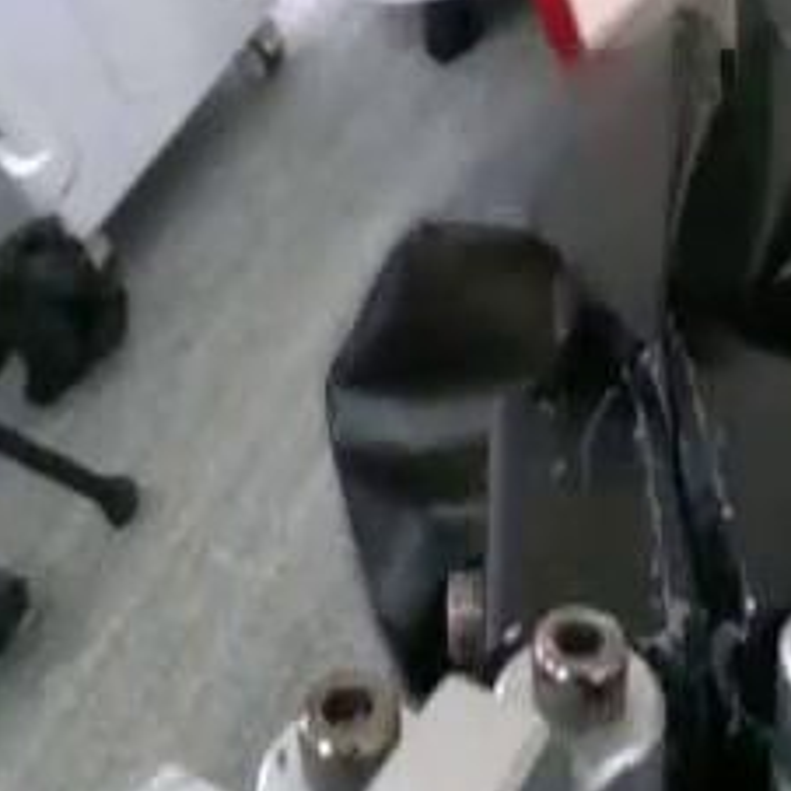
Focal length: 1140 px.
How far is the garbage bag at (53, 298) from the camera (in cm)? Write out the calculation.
Physical span ≈ 11.1 cm
Opposite edges: (2, 346), (92, 263)
Span in pixels = sqrt((92 - 2)^2 + (346 - 263)^2) = 122 px
Depth = focal length * physical span / span in pixels = 1140 * 11.1 / 122 = 103.7 cm
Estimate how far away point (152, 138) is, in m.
1.162
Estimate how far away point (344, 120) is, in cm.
117.0
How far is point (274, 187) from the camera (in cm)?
114.7
